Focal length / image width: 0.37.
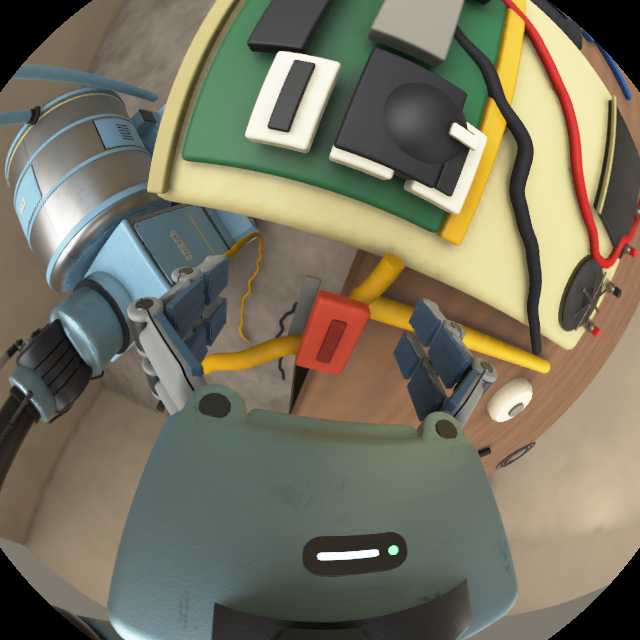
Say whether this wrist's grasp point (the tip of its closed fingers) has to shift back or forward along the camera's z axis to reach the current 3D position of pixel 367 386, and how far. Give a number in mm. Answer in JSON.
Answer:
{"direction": "forward", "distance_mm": 124}

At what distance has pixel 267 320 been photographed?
114.3 cm

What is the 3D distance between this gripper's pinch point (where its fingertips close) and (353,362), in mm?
121

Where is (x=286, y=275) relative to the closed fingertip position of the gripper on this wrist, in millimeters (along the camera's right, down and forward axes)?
(-147, -189, 871)

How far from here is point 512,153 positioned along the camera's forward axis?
0.306 ft

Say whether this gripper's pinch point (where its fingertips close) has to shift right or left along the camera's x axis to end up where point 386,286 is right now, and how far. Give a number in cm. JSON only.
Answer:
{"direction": "right", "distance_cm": 4.0}

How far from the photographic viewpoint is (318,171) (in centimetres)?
10.5

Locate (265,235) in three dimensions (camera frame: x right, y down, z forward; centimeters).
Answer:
(-22.6, -35.1, 92.3)

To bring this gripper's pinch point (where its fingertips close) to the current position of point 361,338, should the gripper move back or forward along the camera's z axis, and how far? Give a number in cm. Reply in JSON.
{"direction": "forward", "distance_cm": 8.5}

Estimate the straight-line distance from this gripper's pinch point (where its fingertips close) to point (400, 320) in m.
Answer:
0.085

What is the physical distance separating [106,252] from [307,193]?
1.626 feet

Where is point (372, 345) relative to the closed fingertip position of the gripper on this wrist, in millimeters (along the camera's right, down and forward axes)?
(54, 33, 90)

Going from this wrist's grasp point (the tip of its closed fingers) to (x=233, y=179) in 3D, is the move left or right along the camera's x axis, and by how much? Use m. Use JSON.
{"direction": "left", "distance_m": 0.050}

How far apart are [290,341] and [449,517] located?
13.9 cm

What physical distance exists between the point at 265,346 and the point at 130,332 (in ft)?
1.443

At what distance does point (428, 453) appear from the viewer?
4.7 cm

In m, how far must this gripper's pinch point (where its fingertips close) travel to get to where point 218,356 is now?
0.088

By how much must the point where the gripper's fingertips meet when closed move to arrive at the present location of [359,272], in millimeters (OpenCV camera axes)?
(35, -35, 55)

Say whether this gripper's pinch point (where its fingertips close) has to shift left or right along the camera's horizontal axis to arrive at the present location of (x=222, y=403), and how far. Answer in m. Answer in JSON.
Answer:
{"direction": "left", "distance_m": 0.023}

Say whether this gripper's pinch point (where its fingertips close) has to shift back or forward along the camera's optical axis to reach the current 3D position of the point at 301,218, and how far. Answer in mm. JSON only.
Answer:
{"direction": "back", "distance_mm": 20}
